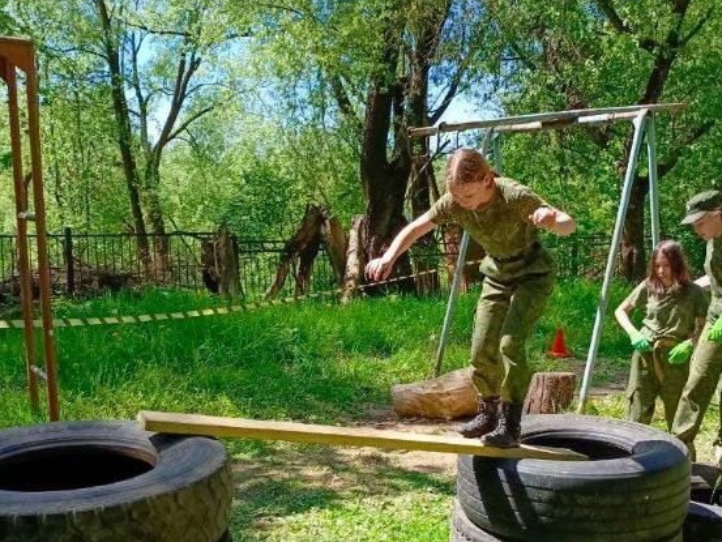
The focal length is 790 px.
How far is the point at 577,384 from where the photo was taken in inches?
322

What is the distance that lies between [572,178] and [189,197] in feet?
61.6

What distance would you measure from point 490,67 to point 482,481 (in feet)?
41.5

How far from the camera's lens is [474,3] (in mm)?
13679

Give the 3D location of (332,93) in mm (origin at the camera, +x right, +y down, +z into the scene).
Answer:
(-734, -4615, 21355)

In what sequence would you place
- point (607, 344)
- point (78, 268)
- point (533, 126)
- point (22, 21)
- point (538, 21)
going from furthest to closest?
point (22, 21)
point (78, 268)
point (538, 21)
point (607, 344)
point (533, 126)

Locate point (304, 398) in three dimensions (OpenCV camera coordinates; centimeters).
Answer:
(-54, 125, 762)

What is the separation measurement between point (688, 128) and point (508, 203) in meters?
13.3

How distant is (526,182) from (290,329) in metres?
18.0

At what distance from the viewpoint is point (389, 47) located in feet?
48.1

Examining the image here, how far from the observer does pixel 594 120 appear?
7248mm

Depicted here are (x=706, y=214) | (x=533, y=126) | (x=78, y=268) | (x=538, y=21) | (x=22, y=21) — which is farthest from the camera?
(x=22, y=21)

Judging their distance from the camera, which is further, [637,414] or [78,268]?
[78,268]

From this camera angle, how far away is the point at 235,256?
52.0 ft

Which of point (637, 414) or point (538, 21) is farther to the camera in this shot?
point (538, 21)

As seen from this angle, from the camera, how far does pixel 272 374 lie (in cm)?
826

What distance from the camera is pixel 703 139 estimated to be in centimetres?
1634

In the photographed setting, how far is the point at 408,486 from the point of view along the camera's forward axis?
5.46 meters

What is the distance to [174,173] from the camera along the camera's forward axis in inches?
1446

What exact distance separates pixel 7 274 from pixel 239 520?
16.5 metres

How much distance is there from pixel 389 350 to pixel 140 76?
22942mm

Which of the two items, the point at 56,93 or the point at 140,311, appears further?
the point at 56,93

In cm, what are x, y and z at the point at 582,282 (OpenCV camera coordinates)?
(412, 23, 1451)
